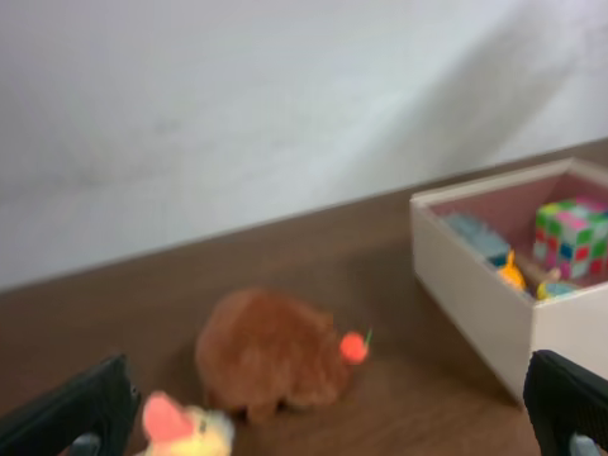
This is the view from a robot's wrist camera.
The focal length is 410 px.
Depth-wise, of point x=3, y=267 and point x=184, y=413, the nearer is point x=184, y=413.
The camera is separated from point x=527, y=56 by 62.6 cm.
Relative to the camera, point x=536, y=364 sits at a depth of 8.7 cm.
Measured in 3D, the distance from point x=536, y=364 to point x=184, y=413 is 23.6 cm.
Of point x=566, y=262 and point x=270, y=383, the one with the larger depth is point x=566, y=262.
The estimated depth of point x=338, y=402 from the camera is 31.4 cm.
